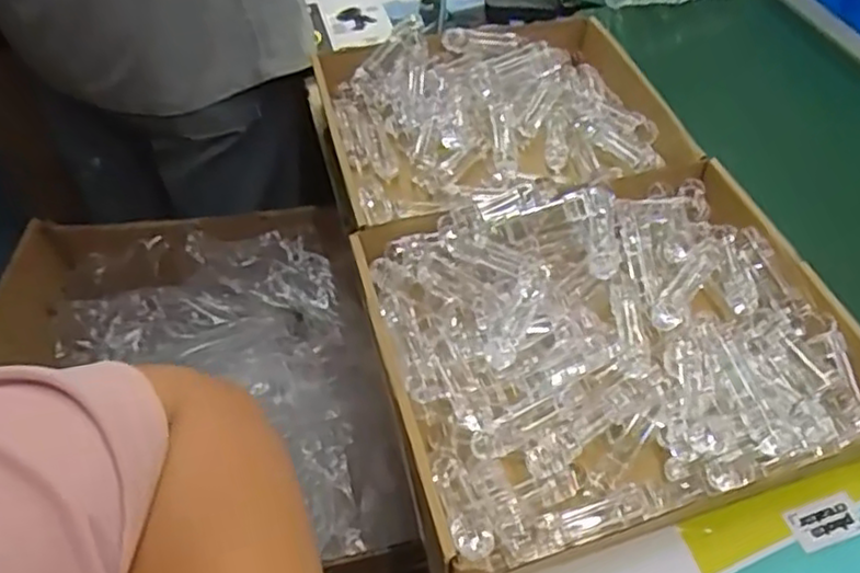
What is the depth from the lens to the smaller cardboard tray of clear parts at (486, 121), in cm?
68.4
